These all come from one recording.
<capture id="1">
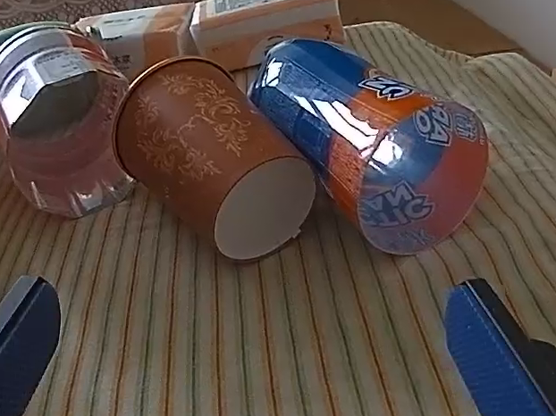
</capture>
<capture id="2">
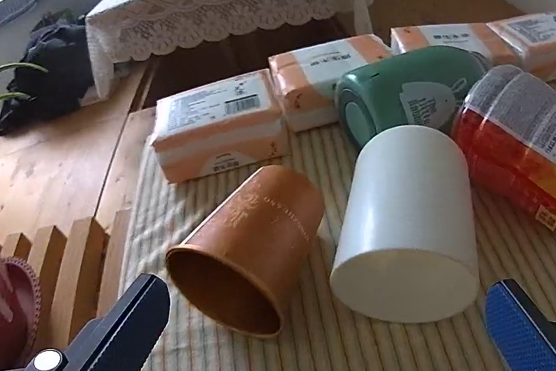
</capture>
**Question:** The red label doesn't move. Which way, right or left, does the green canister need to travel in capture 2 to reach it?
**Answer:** right

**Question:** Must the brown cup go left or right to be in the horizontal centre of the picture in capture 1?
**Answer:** right

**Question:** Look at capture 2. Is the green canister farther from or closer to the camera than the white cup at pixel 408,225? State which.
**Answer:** farther

